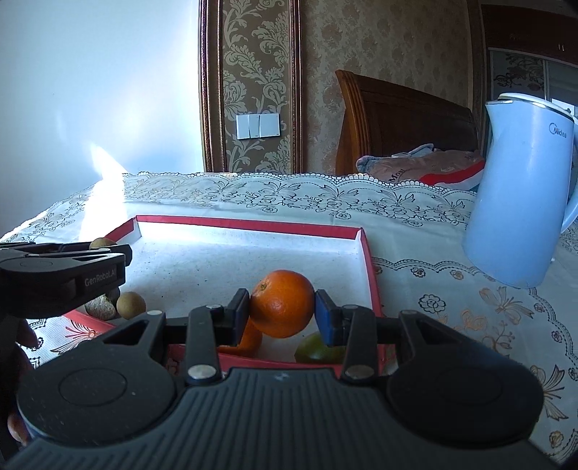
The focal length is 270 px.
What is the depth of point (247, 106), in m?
0.882
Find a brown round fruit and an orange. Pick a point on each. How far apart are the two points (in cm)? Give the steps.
Brown round fruit: pixel (131, 304), depth ≈ 20.5 cm
Orange: pixel (281, 306), depth ≈ 12.6 cm
Offset across the image ≈ 13.6 cm
Depth offset = 20.5 - 12.6 = 7.9 cm
Distance = √(offset across the image² + depth offset²) = √(13.6² + 7.9²) = 15.7 cm
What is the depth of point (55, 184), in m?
0.684
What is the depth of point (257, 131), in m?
0.937
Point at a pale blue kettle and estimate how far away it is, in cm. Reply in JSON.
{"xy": [504, 247], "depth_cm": 24.2}
